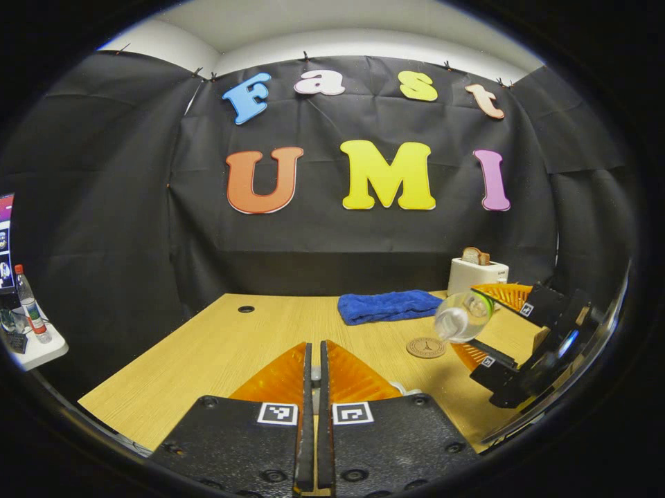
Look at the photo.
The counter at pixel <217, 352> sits 0.35 m from the camera.
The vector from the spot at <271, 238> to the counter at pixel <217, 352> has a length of 0.46 m.
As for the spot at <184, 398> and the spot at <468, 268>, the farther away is the spot at <468, 268>.
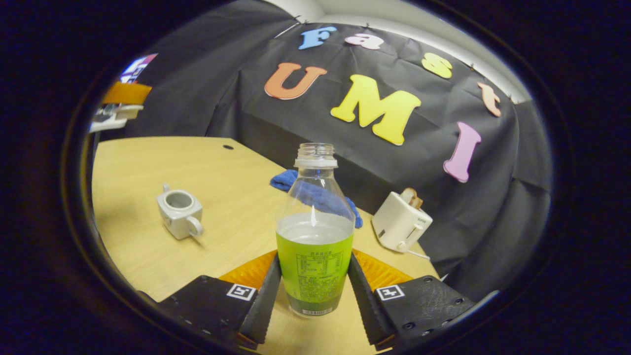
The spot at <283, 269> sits 0.11 m from the camera.
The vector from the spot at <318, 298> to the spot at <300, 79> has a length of 0.98 m.
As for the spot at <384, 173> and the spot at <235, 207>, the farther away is the spot at <384, 173>.
